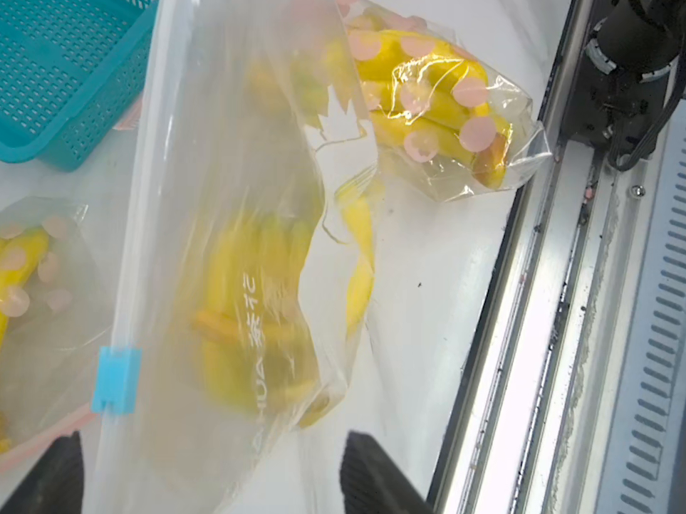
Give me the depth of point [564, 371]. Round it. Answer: 0.44 metres
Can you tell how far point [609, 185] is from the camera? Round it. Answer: 0.49 metres
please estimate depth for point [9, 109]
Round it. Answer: 0.45 metres
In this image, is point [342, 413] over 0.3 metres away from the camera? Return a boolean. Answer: true
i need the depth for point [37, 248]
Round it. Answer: 0.36 metres
